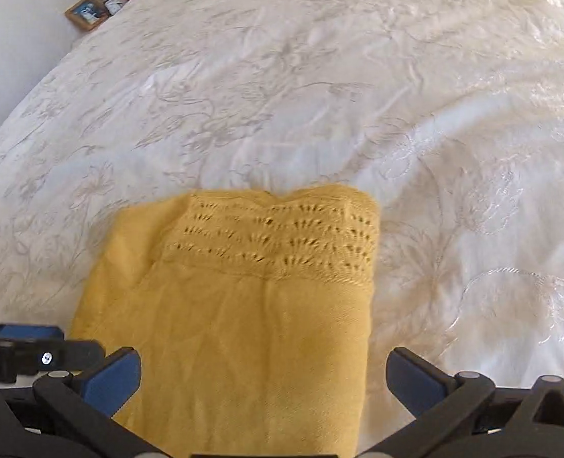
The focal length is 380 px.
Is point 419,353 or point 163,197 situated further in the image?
point 163,197

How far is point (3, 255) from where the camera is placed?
0.38 m

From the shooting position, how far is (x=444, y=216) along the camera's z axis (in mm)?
224

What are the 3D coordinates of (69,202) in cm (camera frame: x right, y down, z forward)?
(-24.4, -3.6, 38.7)

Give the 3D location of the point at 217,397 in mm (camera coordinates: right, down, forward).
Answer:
(-34, 90, 185)

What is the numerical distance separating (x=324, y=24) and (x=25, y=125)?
61.7 centimetres

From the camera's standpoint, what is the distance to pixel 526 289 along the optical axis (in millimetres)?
179

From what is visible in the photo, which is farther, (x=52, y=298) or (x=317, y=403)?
(x=52, y=298)

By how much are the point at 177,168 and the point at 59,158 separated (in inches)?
10.38

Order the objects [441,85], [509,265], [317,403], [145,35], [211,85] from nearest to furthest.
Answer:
[317,403] < [509,265] < [441,85] < [211,85] < [145,35]

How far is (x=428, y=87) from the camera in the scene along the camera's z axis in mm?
297

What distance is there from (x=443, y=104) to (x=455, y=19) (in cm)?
19.2

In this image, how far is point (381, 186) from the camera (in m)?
0.26

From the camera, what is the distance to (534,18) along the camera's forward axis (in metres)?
0.33

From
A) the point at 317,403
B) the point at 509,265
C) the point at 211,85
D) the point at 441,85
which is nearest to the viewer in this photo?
the point at 317,403

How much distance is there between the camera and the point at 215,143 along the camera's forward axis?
0.35m

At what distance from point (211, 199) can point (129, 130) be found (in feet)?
0.72

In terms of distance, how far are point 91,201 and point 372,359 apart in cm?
32.7

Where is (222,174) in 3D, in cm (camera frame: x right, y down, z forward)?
(-5.1, -4.8, 31.9)

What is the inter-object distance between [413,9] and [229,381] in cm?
47.7

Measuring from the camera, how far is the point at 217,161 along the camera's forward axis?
0.33 meters

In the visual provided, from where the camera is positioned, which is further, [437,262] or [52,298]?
[52,298]

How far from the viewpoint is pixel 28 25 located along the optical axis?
119.2 centimetres
